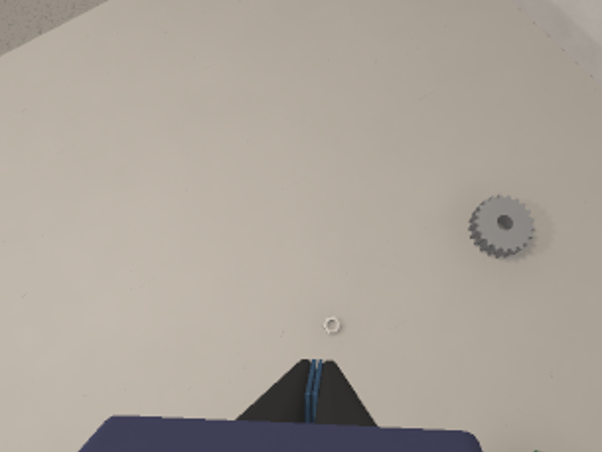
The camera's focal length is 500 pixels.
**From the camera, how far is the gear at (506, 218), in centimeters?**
44.2 centimeters

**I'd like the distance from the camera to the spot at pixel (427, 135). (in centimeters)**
49.0 centimeters

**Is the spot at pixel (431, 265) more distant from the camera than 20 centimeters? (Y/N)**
Y

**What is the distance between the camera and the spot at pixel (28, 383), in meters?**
0.446 meters

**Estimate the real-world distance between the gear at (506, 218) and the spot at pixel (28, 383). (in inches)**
17.0 inches

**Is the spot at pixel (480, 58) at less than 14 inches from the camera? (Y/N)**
N

